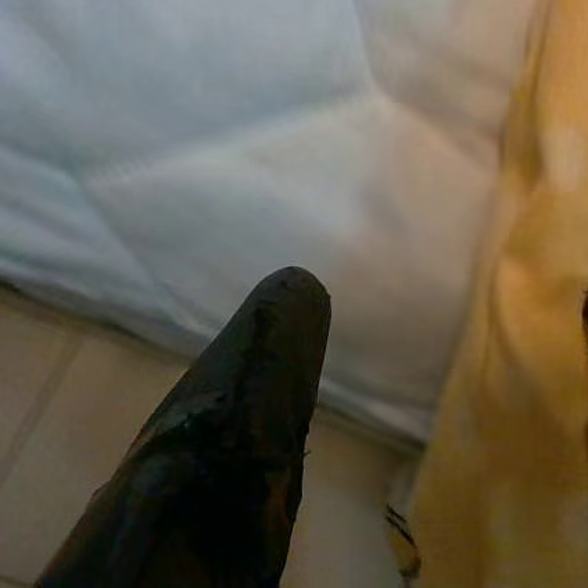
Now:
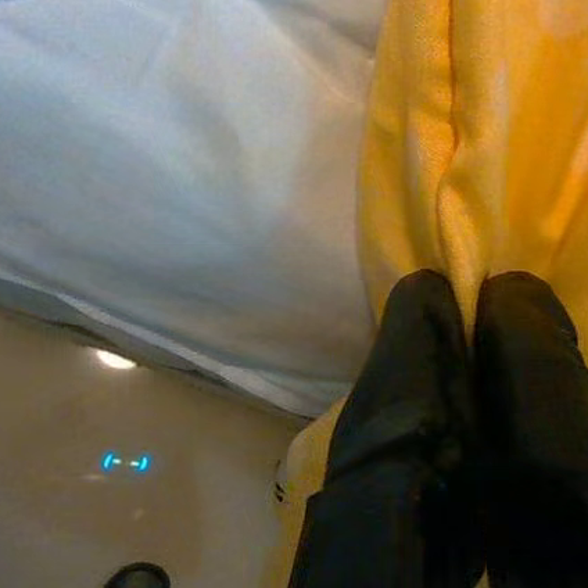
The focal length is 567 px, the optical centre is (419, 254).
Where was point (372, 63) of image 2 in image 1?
[510, 162]
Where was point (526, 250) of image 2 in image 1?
out of view
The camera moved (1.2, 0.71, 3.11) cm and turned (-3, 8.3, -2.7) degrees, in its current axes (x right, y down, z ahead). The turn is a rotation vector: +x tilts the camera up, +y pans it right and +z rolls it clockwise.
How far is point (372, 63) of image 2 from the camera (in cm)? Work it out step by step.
Same point in image 1: (510, 162)
Lens distortion: small
With the camera's turn undone = (510, 162) rotated by (3, -8.3, 2.7) degrees = (432, 135)
Parallax in y = 135 − 63 = 72 px
Pixels from centre = 135 − 254 = -119 px
Depth = (focal length × move down − pixels from centre × move ahead) / parallax = (567 × 0.71 − (-119) × 3.11) / 72 = (402.57 − (-370.09)) / 72 = 772.66 / 72 = 10.7 cm
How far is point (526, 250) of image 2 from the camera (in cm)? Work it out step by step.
Same point in image 1: out of view, so can't triangulate
Depth by eye ≈ 9.6 cm
